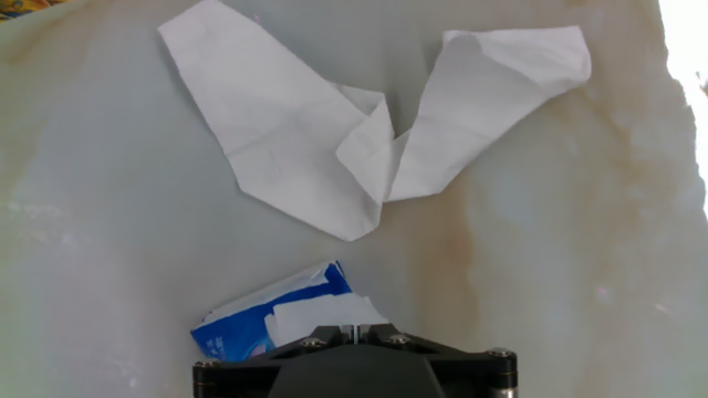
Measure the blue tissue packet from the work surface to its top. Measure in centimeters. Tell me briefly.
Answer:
Its top is 5.5 centimeters up.
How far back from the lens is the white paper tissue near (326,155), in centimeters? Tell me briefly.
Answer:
I'd say 33.4 centimeters.
